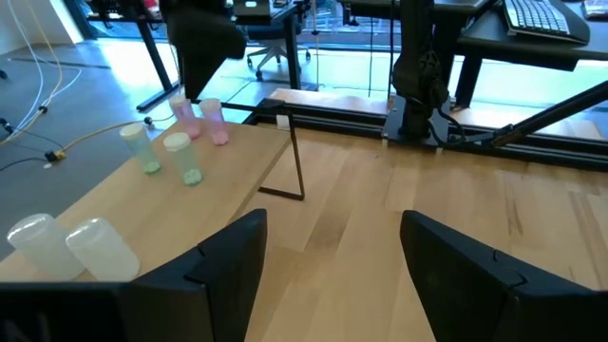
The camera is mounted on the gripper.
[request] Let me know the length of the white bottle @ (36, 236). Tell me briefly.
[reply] The length of the white bottle @ (36, 236) is about 6.9 cm.
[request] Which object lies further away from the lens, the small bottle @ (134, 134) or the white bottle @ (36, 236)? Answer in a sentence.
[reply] Comparing the white bottle @ (36, 236) and the small bottle @ (134, 134), the more distant object is the small bottle.
